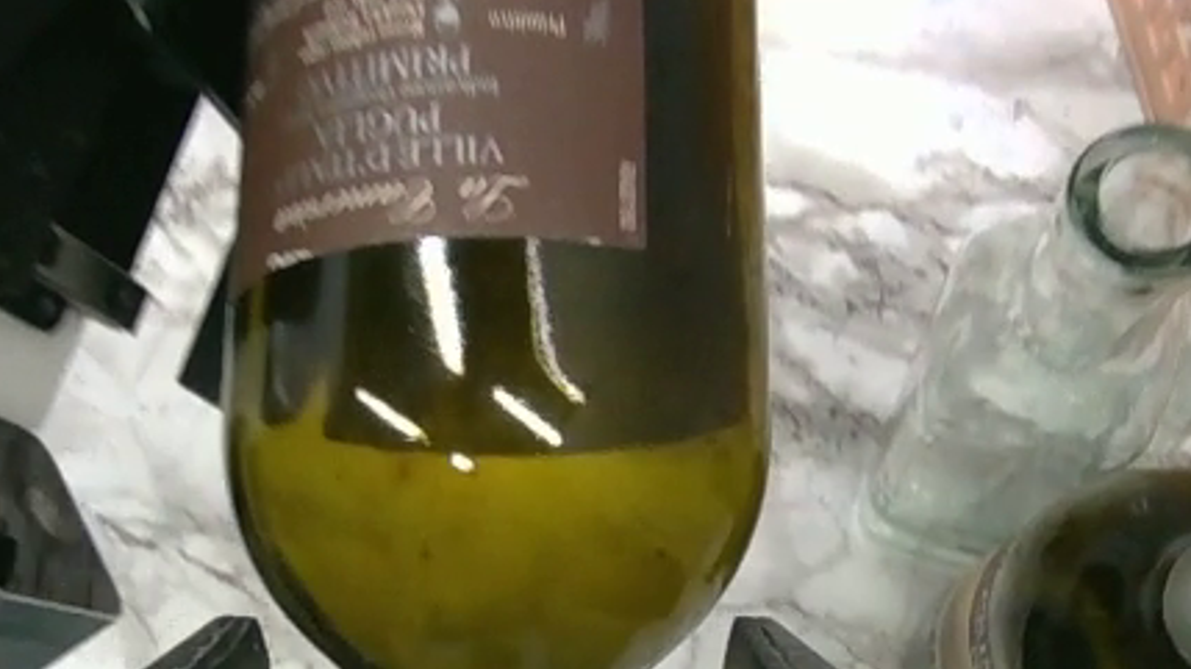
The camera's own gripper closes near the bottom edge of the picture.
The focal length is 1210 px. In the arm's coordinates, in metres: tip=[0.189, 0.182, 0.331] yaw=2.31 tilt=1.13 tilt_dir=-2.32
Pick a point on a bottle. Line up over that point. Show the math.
Bottle: at (498, 245)
Where the gripper would land: (500, 641)
Offset right in the image: about 0.004 m
Offset up in the image: about 0.042 m
Image right, in the arm's axes = (cos(yaw), sin(yaw)) = (cos(2.31), sin(2.31)) = (-0.674, 0.739)
Image up, in the arm's axes = (-sin(yaw), cos(yaw)) = (-0.739, -0.674)
Move = offset right * image right + offset up * image up = 0.004 * (-0.674, 0.739) + 0.042 * (-0.739, -0.674) = (-0.034, -0.025) m
Goal = tip + move = (0.189, 0.182) + (-0.034, -0.025) = (0.155, 0.157) m
Distance to move = sqrt((-0.034)^2 + (-0.025)^2) = 0.042 m
Lined up before the move (within 0.02 m)? 0.042 >= 0.02, so no
